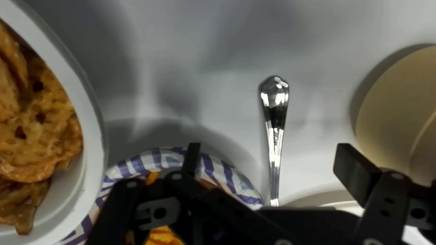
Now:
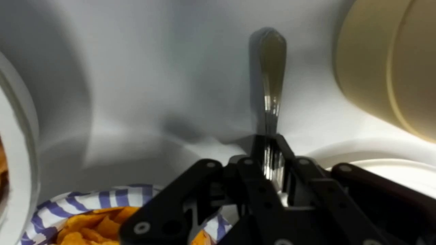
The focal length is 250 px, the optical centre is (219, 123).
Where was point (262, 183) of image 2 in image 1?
on the gripper
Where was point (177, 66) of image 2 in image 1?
[215, 92]
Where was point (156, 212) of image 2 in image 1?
on the gripper
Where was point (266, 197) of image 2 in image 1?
on the gripper
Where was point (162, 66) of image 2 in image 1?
[203, 90]
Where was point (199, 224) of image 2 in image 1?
on the gripper
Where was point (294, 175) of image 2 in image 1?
on the gripper
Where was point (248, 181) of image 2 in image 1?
on the gripper
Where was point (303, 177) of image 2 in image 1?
on the gripper
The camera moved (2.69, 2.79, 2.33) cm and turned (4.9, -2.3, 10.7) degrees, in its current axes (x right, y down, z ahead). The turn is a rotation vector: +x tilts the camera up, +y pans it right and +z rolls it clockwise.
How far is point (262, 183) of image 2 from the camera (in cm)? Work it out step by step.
Match in image 1: it moves with the camera, so can't triangulate
Estimated depth ≈ 10.1 cm
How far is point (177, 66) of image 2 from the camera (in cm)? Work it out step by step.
Match in image 1: (215, 92)
Lens distortion: small
Without the rotation = (215, 92) rotated by (-4.9, 2.3, -10.7) degrees = (221, 114)
Parallax in y = 114 - 66 = 48 px
Pixels from centre = 114 - 123 = -9 px
Depth = (focal length · move down - pixels from centre · move ahead) / parallax = (250 · 2.79 - (-9) · 2.33) / 48 = (697.5 - (-20.97)) / 48 = 718.47 / 48 = 15.0 cm
